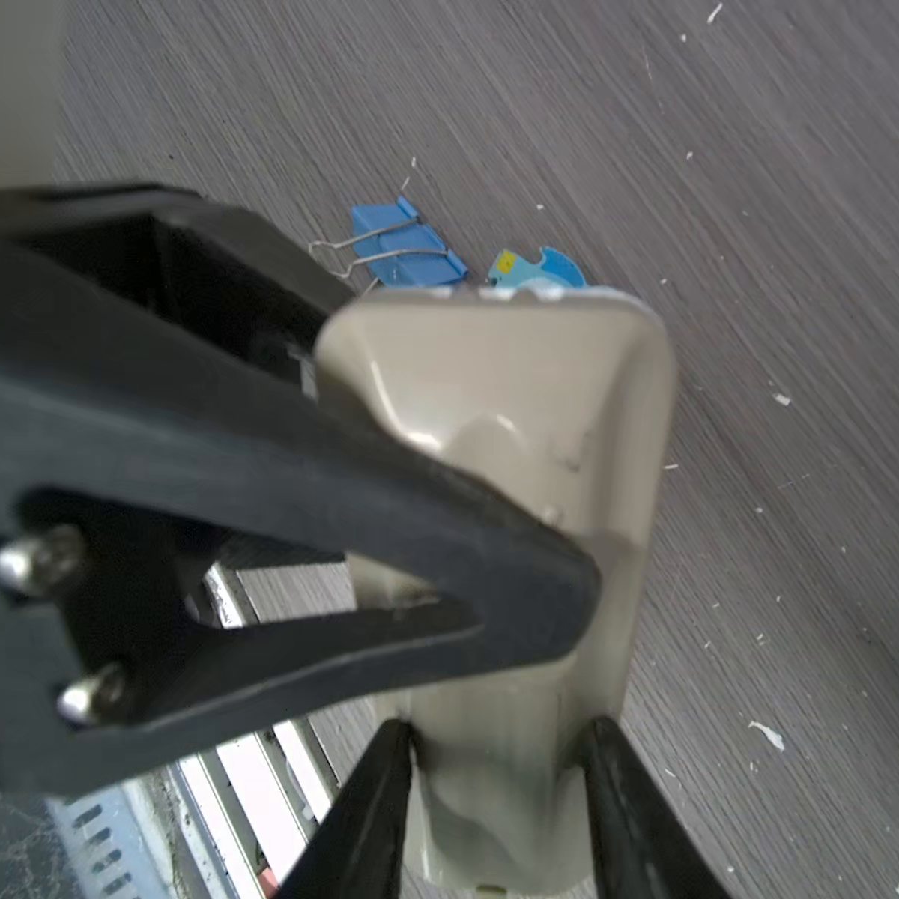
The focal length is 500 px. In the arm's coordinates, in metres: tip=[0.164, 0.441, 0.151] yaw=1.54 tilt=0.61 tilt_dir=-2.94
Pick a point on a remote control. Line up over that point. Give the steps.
Remote control: at (515, 435)
Spot straight below the gripper: (495, 743)
Gap right in the picture: about 0.009 m
Gap up in the picture: about 0.047 m
Picture right, in the arm's axes = (cos(yaw), sin(yaw)) = (cos(1.54), sin(1.54)) = (0.031, 1.000)
Picture up, in the arm's axes = (-sin(yaw), cos(yaw)) = (-1.000, 0.031)
Move = gap right * picture right + gap up * picture up = 0.009 * (0.031, 1.000) + 0.047 * (-1.000, 0.031) = (-0.047, 0.010) m
New position = tip + move = (0.164, 0.441) + (-0.047, 0.010) = (0.117, 0.451) m
Length of the move = sqrt((-0.047)^2 + 0.010^2) = 0.048 m
Lined up before the move (within 0.02 m)? 0.048 >= 0.02, so no
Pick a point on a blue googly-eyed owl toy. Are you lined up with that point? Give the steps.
Blue googly-eyed owl toy: at (534, 268)
Spot straight below the gripper: (495, 743)
Gap right in the picture: about -0.001 m
Gap up in the picture: about 0.144 m
Picture right, in the arm's axes = (cos(yaw), sin(yaw)) = (cos(1.54), sin(1.54)) = (0.031, 1.000)
Picture up, in the arm's axes = (-sin(yaw), cos(yaw)) = (-1.000, 0.031)
Move = gap right * picture right + gap up * picture up = -0.001 * (0.031, 1.000) + 0.144 * (-1.000, 0.031) = (-0.144, 0.003) m
New position = tip + move = (0.164, 0.441) + (-0.144, 0.003) = (0.020, 0.444) m
Length of the move = sqrt((-0.144)^2 + 0.003^2) = 0.144 m
Lined up (within 0.02 m)? 0.144 >= 0.02, so no
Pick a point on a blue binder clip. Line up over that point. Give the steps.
Blue binder clip: at (405, 240)
Spot straight below the gripper: (495, 743)
Gap right in the picture: about -0.064 m
Gap up in the picture: about 0.165 m
Picture right, in the arm's axes = (cos(yaw), sin(yaw)) = (cos(1.54), sin(1.54)) = (0.031, 1.000)
Picture up, in the arm's axes = (-sin(yaw), cos(yaw)) = (-1.000, 0.031)
Move = gap right * picture right + gap up * picture up = -0.064 * (0.031, 1.000) + 0.165 * (-1.000, 0.031) = (-0.167, -0.059) m
New position = tip + move = (0.164, 0.441) + (-0.167, -0.059) = (-0.003, 0.382) m
Length of the move = sqrt((-0.167)^2 + (-0.059)^2) = 0.177 m
Lined up before the move (within 0.02 m)? 0.177 >= 0.02, so no
